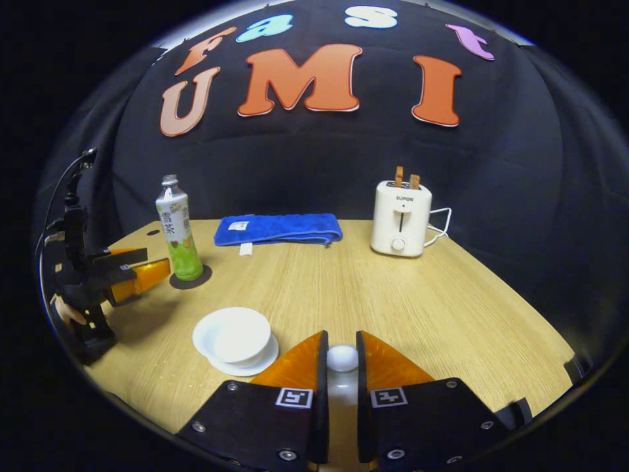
Input: Please report the distance between the lens and point 390,300.
Output: Around 29.0 cm
Input: I need to know if point 239,219 is closer than 100 cm to the camera. Yes or no?
Output: Yes
Input: distance camera point 162,320
Output: Around 23.1 cm
Input: Can you tell how far point 238,271 is from the camera?
Output: Around 38.0 cm
